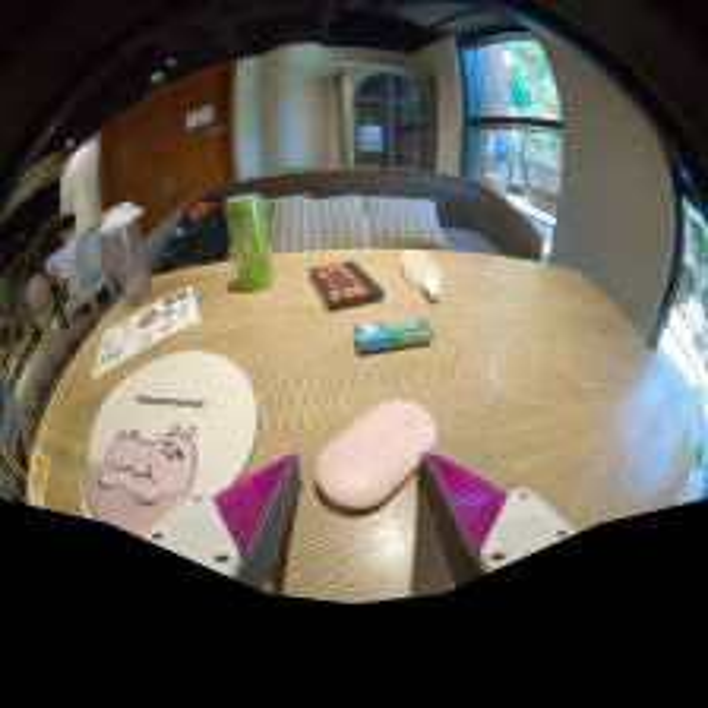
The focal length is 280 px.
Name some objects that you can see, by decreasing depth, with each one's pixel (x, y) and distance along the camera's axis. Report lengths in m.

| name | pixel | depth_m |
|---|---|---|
| striped cushion | [270, 207] | 1.168 |
| striped cushion | [295, 222] | 1.079 |
| striped cushion | [393, 222] | 1.078 |
| black backpack | [197, 241] | 1.071 |
| white glue bottle | [421, 270] | 0.400 |
| black orange cassette tape | [339, 282] | 0.386 |
| white sticker sheet | [178, 311] | 0.383 |
| green drink can | [244, 216] | 0.328 |
| blue green toothpaste box | [380, 336] | 0.285 |
| round hippo mouse pad | [181, 425] | 0.219 |
| pink computer mouse | [374, 456] | 0.171 |

